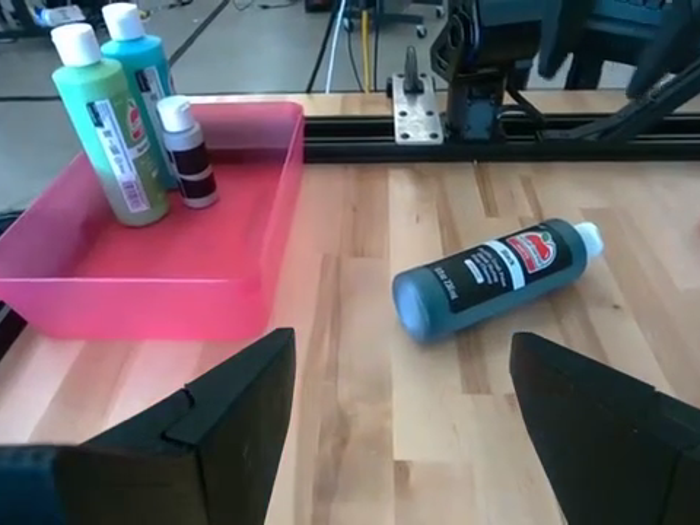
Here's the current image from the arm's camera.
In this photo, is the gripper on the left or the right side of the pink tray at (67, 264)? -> right
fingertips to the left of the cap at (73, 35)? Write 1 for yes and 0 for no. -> 0
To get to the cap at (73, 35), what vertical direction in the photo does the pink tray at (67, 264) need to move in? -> up
